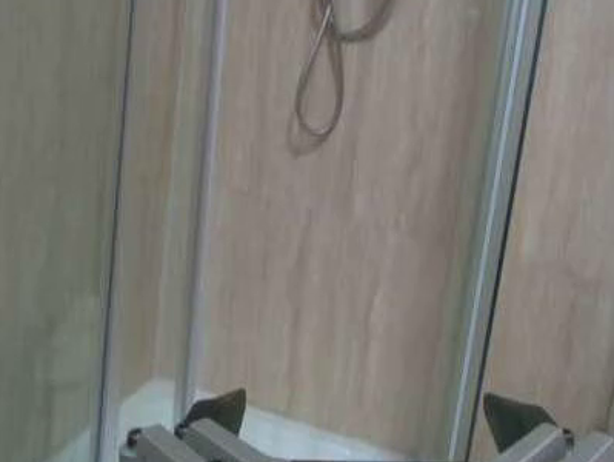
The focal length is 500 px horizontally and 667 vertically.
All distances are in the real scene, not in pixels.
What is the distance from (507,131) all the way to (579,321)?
58.8cm

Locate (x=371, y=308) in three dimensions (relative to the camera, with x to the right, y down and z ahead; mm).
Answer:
(176, 155, 1336)

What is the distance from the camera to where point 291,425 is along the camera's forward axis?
1.393 m

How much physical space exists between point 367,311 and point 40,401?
0.758m

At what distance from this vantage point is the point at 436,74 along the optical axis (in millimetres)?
1271

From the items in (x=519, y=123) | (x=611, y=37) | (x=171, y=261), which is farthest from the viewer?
(x=171, y=261)

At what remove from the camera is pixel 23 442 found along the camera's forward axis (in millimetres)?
988

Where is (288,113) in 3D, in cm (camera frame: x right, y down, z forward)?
(-4.4, -23.5, 135.2)

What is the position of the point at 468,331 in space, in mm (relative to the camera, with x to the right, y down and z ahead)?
(298, 138, 904)

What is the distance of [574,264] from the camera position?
123.1 cm

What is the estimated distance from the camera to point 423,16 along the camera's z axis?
1268 mm

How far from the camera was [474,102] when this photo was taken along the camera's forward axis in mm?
1179

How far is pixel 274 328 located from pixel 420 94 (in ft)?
2.000

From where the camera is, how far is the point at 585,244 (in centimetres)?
122.3

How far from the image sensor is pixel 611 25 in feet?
3.868

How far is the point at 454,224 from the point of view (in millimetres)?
1267

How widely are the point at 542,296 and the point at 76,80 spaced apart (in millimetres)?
1134

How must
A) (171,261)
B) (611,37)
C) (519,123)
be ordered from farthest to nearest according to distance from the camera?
(171,261), (611,37), (519,123)

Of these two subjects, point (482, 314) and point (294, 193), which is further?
point (294, 193)

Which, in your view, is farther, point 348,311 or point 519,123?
point 348,311

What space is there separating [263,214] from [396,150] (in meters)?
0.378

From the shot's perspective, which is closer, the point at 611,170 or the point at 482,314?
the point at 482,314

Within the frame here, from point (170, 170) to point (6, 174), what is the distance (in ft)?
1.855
